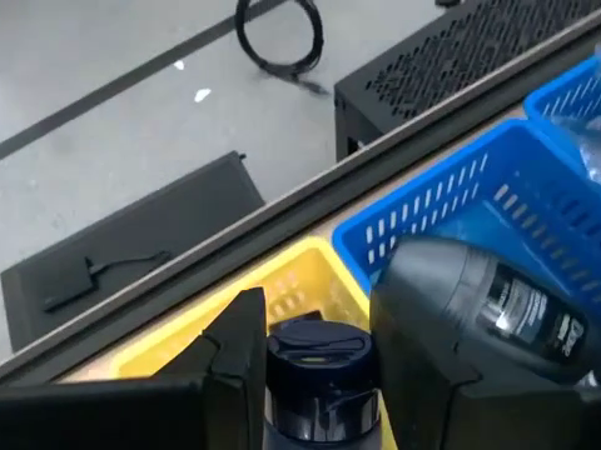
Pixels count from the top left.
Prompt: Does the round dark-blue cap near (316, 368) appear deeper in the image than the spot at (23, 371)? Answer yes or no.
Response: No

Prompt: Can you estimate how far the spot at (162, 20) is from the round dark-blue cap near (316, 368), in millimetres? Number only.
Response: 1745

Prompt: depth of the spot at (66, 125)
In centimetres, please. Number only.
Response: 139

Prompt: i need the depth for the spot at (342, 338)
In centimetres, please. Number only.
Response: 9

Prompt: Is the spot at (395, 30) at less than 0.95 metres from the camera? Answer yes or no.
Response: No

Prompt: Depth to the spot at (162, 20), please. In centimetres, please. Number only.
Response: 153

